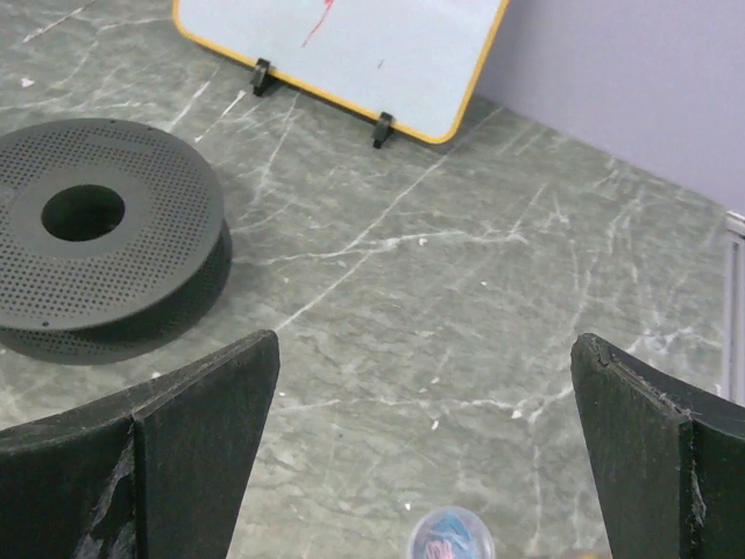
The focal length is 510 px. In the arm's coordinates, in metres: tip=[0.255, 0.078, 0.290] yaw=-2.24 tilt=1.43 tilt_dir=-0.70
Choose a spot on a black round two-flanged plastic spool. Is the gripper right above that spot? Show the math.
Black round two-flanged plastic spool: at (87, 247)
Where the gripper would land: (362, 492)
Gap right in the picture ~ -0.218 m
Gap up in the picture ~ 0.149 m
Picture right, in the arm's axes = (cos(yaw), sin(yaw)) = (cos(-2.24), sin(-2.24)) = (-0.620, -0.784)
Picture up, in the arm's axes = (-sin(yaw), cos(yaw)) = (0.784, -0.620)
Move = gap right * picture right + gap up * picture up = -0.218 * (-0.620, -0.784) + 0.149 * (0.784, -0.620) = (0.252, 0.079) m
Goal = tip + move = (0.255, 0.078) + (0.252, 0.079) = (0.507, 0.157) m
Length of the move = sqrt(0.252**2 + 0.079**2) = 0.264 m
Lined up (within 0.02 m)? 0.264 >= 0.02, so no
